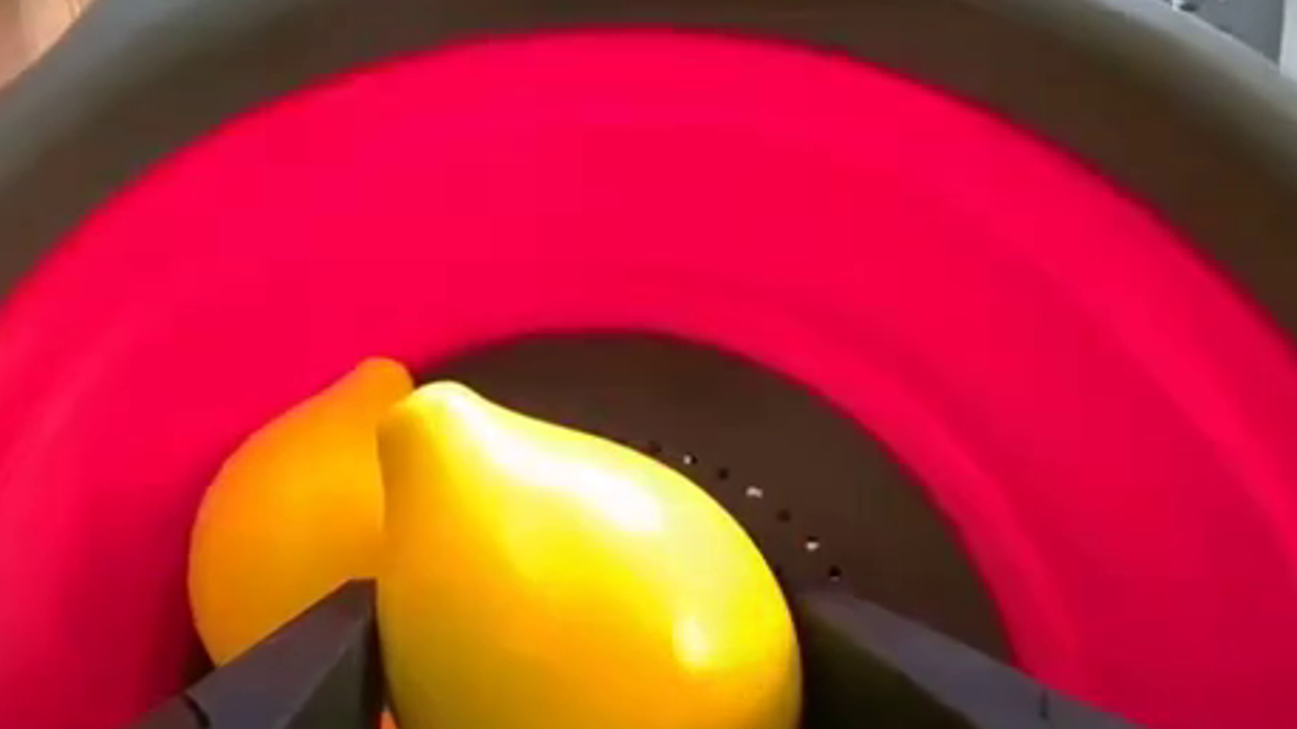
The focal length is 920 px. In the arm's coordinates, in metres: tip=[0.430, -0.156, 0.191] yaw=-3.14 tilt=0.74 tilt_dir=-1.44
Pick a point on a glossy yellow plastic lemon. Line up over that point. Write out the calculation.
Glossy yellow plastic lemon: at (575, 648)
Going straight down, the gripper lands at: (602, 612)
Gap right in the image: about -0.002 m
Gap up in the image: about -0.008 m
Image right, in the arm's axes = (cos(yaw), sin(yaw)) = (cos(-3.14), sin(-3.14)) = (-1.000, -0.002)
Image up, in the arm's axes = (-sin(yaw), cos(yaw)) = (0.002, -1.000)
Move = gap right * image right + gap up * image up = -0.002 * (-1.000, -0.002) + (-0.008) * (0.002, -1.000) = (0.002, 0.008) m
Goal = tip + move = (0.430, -0.156) + (0.002, 0.008) = (0.432, -0.148) m
Length of the move = sqrt(0.002^2 + 0.008^2) = 0.008 m
Already lined up (within 0.02 m)? 0.008 < 0.02, so yes
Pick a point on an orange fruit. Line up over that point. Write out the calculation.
Orange fruit: at (281, 521)
Going straight down, the gripper lands at: (602, 612)
Gap right in the image: about -0.045 m
Gap up in the image: about 0.016 m
Image right, in the arm's axes = (cos(yaw), sin(yaw)) = (cos(-3.14), sin(-3.14)) = (-1.000, -0.002)
Image up, in the arm's axes = (-sin(yaw), cos(yaw)) = (0.002, -1.000)
Move = gap right * image right + gap up * image up = -0.045 * (-1.000, -0.002) + 0.016 * (0.002, -1.000) = (0.045, -0.016) m
Goal = tip + move = (0.430, -0.156) + (0.045, -0.016) = (0.475, -0.172) m
Length of the move = sqrt(0.045^2 + (-0.016)^2) = 0.048 m
Already lined up (within 0.02 m)? 0.048 >= 0.02, so no
